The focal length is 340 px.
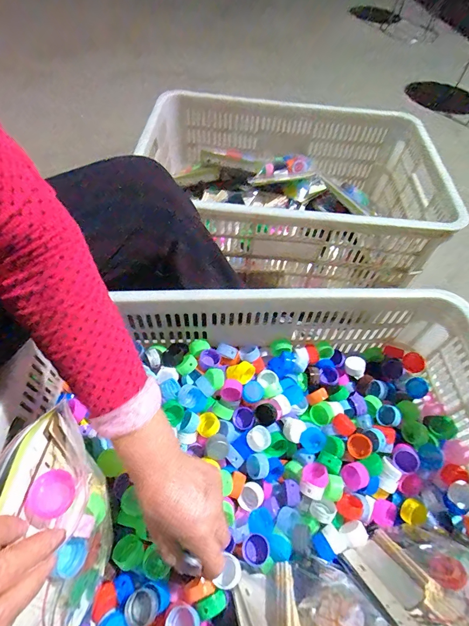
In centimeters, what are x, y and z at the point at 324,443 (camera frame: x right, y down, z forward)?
(12.7, 18.4, 47.4)

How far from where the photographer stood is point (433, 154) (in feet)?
2.27

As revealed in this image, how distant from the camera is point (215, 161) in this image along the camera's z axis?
74.7 centimetres

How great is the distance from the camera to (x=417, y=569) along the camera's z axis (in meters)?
0.35

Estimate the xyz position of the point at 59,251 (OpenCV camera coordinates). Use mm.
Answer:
(-145, -51, 277)

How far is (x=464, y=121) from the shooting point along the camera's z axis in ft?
4.24

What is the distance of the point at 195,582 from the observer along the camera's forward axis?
37.0 centimetres

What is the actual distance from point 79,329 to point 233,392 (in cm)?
27.4

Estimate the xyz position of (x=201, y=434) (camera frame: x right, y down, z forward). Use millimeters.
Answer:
(-47, 172, 474)

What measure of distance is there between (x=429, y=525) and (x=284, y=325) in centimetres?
32.9

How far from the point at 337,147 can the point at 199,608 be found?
3.096 ft

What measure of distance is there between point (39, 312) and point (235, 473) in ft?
1.06

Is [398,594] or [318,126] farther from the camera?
[318,126]

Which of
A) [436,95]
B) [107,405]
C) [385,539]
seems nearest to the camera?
[107,405]

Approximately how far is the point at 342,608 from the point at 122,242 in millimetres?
478

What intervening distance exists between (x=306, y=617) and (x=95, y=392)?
0.983 feet

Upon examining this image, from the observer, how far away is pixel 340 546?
1.366 feet

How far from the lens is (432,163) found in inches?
26.44

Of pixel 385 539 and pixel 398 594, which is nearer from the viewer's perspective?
pixel 398 594

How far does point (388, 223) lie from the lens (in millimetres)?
568

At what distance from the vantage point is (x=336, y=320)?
1.686 feet

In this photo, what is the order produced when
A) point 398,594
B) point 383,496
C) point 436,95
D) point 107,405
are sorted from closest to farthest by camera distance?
1. point 107,405
2. point 398,594
3. point 383,496
4. point 436,95

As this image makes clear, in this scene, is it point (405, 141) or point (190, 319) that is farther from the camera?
point (405, 141)
